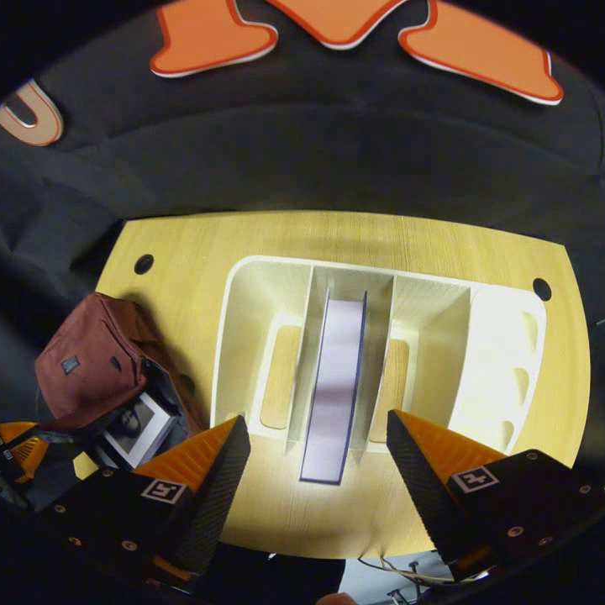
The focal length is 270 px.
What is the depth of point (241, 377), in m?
0.347
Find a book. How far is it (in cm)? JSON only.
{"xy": [336, 388], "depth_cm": 17.5}
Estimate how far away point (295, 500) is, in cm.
33.0
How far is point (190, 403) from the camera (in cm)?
38.8
